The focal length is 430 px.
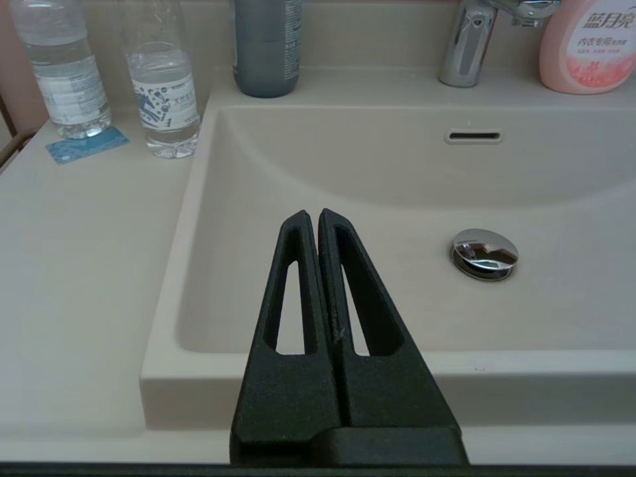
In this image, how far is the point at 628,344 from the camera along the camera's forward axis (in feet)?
1.295

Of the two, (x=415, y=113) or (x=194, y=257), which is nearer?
(x=194, y=257)

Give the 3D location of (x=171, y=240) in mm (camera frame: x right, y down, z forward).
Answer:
(-129, 2, 366)

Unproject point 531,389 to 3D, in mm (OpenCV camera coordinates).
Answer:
(115, 82, 242)

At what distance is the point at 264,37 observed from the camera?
43.1 cm

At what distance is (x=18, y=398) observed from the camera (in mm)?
252

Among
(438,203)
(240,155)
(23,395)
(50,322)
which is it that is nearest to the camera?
(23,395)

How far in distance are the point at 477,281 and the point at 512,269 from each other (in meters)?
0.041

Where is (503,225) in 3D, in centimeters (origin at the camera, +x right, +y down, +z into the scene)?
(21.1, -1.4, 51.5)

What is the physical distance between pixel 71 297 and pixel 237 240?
5.62 inches

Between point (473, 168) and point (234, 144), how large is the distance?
0.274 meters

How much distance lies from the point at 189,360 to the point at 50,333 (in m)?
0.145

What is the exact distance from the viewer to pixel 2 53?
19.30 inches

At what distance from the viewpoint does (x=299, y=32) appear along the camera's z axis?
45.1cm

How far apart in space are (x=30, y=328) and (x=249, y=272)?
0.173m

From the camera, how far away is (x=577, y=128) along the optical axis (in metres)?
0.506

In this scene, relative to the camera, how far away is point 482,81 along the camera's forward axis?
0.535 meters

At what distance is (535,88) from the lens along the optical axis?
530mm

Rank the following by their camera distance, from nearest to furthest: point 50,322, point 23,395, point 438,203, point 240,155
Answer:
point 23,395
point 50,322
point 240,155
point 438,203

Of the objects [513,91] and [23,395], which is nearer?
[23,395]

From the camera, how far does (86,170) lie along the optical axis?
0.433m

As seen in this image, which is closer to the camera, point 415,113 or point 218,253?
point 218,253

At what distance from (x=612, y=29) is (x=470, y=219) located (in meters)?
0.238
